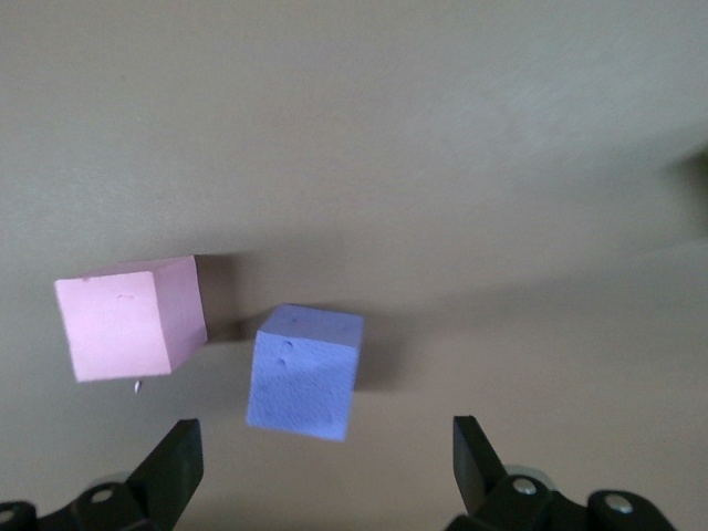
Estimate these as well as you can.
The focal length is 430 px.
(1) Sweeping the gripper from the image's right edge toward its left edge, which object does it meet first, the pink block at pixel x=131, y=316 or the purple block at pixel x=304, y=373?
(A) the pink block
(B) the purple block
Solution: B
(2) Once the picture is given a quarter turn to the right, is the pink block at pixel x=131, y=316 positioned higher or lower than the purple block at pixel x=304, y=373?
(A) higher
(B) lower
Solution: A
